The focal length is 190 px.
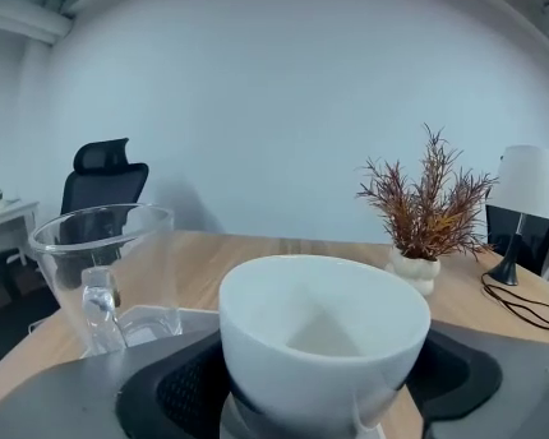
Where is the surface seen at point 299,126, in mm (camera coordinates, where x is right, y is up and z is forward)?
(115, 473, 923)

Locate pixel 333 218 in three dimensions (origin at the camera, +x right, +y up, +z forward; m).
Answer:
(0.325, 0.004, 1.022)

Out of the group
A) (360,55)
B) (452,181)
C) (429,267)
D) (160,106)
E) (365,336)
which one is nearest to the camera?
(365,336)

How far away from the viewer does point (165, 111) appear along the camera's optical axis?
3.313ft

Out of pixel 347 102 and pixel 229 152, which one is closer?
pixel 347 102

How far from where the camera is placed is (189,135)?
1.03 meters

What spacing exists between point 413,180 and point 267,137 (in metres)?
0.83

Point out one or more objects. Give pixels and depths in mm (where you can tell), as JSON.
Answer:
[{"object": "white cup", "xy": [323, 336], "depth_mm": 100}, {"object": "glass cup", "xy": [100, 268]}]

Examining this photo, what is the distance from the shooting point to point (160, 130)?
3.436ft

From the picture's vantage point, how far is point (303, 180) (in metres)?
0.99

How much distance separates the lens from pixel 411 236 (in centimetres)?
26.4

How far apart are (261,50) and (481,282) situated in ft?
4.34

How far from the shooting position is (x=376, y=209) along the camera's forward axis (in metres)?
0.97

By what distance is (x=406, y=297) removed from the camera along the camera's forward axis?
0.08m

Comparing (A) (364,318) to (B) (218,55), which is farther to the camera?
(B) (218,55)

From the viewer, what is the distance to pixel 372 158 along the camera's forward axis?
2.953ft

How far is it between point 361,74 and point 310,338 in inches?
45.17
